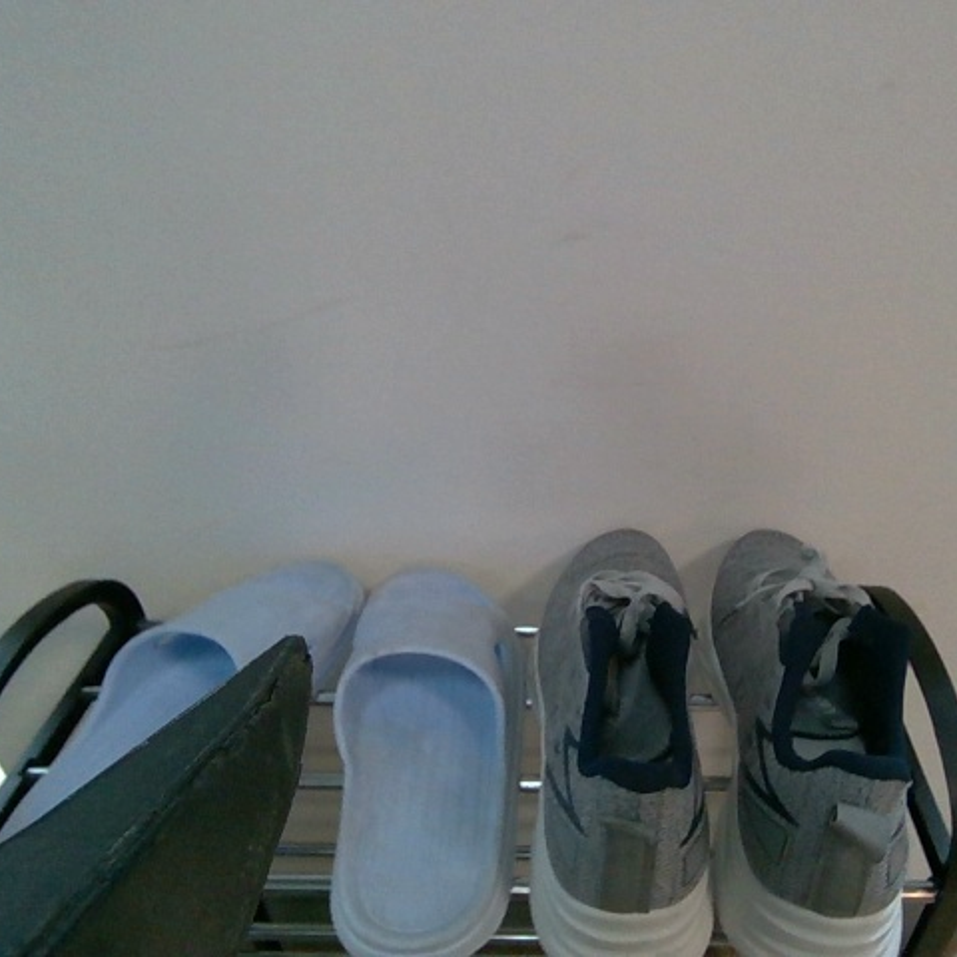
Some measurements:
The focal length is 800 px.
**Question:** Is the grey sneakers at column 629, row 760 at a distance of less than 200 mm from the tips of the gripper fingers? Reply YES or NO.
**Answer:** NO

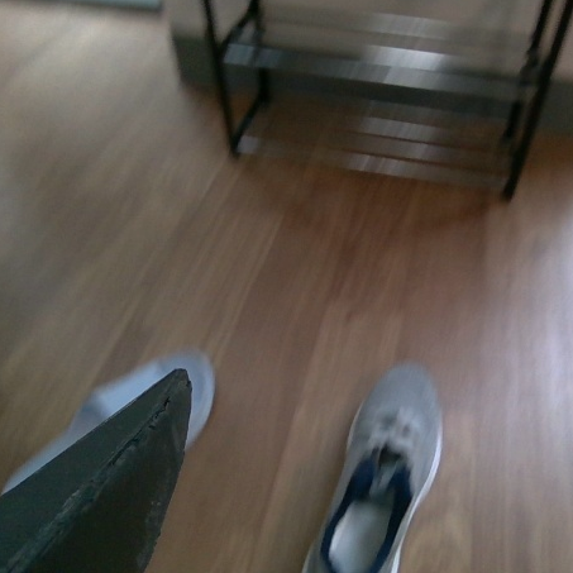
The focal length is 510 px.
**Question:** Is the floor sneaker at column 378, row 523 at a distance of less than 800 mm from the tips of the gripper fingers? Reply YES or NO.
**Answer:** YES

